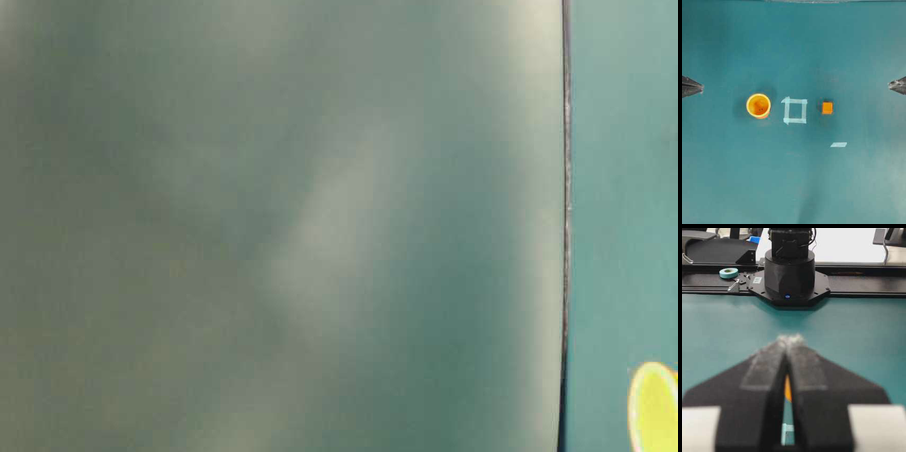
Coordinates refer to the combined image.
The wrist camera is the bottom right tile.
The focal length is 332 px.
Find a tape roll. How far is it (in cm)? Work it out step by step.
Position in the image: (728, 272)
Edge pixels: (718, 273), (738, 273)
Apparent size = 738 - 718 = 20 px
Actual size ≈ 5.1 cm
Distance = focal length * actual size / apparent size = 332 * 5.1 / 20 = 84.7 cm
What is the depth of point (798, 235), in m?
0.66
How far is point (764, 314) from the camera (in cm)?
74.1
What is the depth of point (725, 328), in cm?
68.3
